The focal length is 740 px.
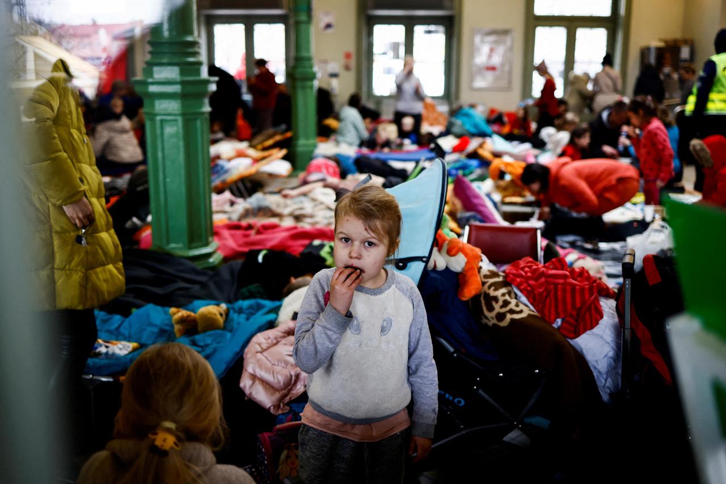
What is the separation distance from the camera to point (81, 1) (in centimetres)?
126

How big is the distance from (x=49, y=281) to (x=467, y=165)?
19.1 feet

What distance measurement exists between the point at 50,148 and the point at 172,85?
6.39ft

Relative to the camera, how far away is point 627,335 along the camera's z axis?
2.28m

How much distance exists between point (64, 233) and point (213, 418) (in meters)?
0.96

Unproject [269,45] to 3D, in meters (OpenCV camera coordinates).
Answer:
(-1.55, -3.28, 12.39)

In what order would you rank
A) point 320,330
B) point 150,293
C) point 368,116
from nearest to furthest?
point 320,330
point 150,293
point 368,116

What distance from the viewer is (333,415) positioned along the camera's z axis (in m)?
1.59

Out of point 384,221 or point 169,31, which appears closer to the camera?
point 384,221

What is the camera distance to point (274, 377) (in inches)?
95.5

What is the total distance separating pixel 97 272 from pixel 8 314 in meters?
1.77

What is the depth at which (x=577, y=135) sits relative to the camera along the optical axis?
6.48 metres

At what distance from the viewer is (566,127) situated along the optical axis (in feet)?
27.4

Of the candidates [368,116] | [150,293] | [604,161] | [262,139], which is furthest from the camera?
[368,116]

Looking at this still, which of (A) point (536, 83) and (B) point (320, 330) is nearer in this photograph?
(B) point (320, 330)

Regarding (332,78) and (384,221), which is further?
(332,78)

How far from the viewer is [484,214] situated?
4.20 metres

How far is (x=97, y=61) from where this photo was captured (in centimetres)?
235

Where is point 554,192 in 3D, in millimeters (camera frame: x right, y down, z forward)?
(1290, -336, 5012)

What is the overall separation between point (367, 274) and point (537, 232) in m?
1.70

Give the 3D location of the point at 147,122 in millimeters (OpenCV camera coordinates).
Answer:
(-1108, -612, 3818)

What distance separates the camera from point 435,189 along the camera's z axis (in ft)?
7.25

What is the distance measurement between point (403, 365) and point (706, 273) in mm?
1101
